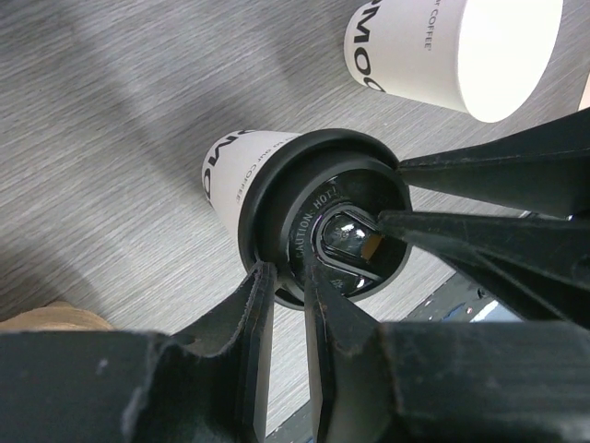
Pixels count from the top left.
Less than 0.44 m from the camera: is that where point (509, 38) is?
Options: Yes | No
Yes
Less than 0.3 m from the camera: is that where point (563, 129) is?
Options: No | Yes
Yes
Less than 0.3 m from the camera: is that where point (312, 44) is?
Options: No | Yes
Yes
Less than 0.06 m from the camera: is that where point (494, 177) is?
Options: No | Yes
No
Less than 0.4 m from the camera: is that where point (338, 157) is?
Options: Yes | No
Yes
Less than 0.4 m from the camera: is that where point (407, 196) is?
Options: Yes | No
Yes
